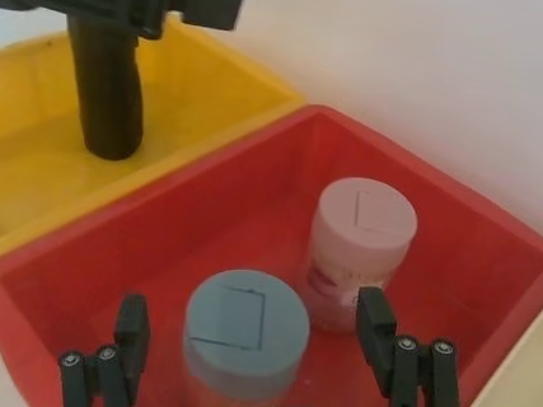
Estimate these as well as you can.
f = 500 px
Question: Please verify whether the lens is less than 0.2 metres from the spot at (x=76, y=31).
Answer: Nope.

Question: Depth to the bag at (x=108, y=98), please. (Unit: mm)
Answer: 333 millimetres.

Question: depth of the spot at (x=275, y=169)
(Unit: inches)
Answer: 13.3 inches.

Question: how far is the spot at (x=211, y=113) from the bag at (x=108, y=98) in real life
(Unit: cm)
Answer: 9.9 centimetres.

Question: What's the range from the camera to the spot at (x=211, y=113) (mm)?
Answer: 410 millimetres.

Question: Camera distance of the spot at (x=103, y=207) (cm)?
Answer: 24.8 centimetres.

